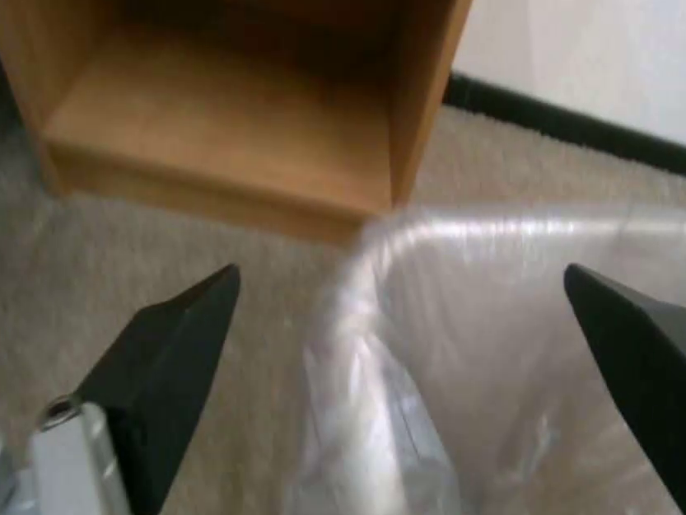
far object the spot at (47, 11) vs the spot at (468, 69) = the spot at (468, 69)
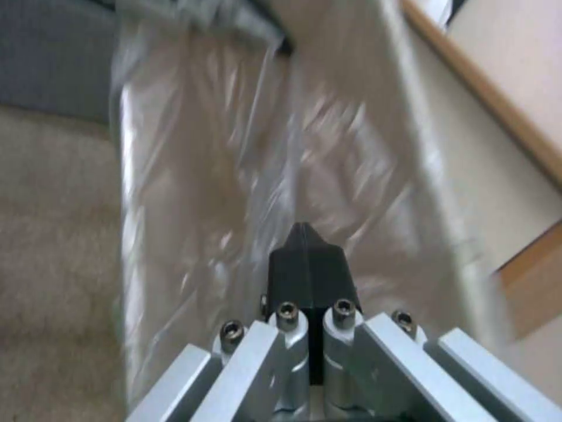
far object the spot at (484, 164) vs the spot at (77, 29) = the spot at (77, 29)
